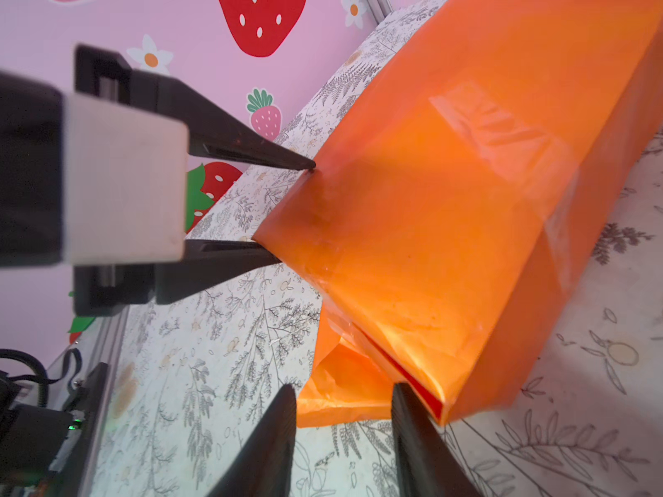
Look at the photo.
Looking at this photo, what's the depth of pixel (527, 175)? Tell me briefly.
Close to 8.6 cm.

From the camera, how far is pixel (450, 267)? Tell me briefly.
Somewhere near 8.4 cm.

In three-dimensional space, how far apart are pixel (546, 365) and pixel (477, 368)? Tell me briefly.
~7.3 cm

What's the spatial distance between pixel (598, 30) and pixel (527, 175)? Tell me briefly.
Approximately 6.9 cm.

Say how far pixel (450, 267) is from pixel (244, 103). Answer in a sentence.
The distance is about 58.0 cm.

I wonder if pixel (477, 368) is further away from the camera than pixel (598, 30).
No

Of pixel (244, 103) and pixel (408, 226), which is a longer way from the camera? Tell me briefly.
Farther: pixel (244, 103)

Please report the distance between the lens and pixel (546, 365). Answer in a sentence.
Its depth is about 11.5 cm.

